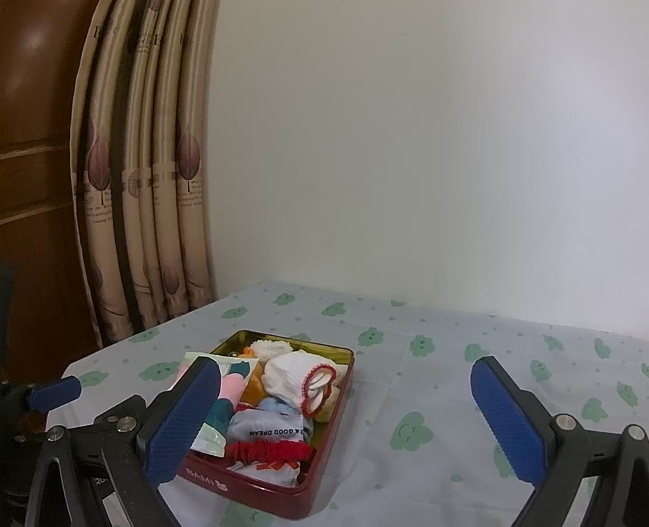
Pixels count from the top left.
Q: Along the viewing direction, how far away is the red scrunchie at (270, 452)?
A: 21.6 centimeters.
Q: The fluffy white toy at (268, 348) or the red tin box at (270, 494): which one is farther away from the camera?
A: The fluffy white toy.
Q: does the camera sit more than 60 centimeters from the spot at (170, 205)
A: Yes.
Q: Estimate depth: the spot at (421, 430).
A: 29.2 centimeters.
Q: Could you figure out which of the spot at (370, 436) and the beige leaf-print curtain at (149, 160) is farther away?
A: The beige leaf-print curtain at (149, 160).
Q: The spot at (359, 34) vs the spot at (167, 354), which is nearer the lens?
A: The spot at (167, 354).
Q: Relative to the camera, is the spot at (394, 497) nearer than the spot at (441, 48)?
A: Yes.
